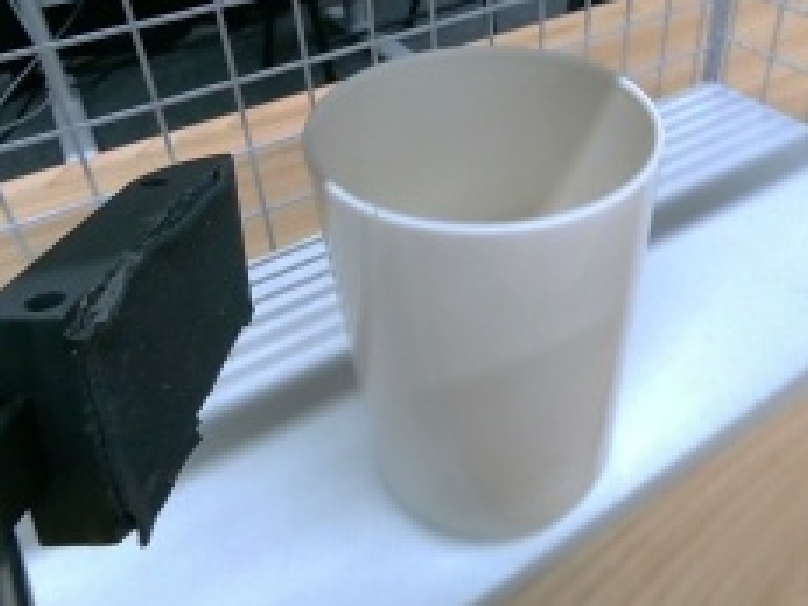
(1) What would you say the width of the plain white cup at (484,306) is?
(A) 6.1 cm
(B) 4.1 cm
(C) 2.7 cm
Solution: (A)
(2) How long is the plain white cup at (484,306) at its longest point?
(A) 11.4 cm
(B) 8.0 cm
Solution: (A)
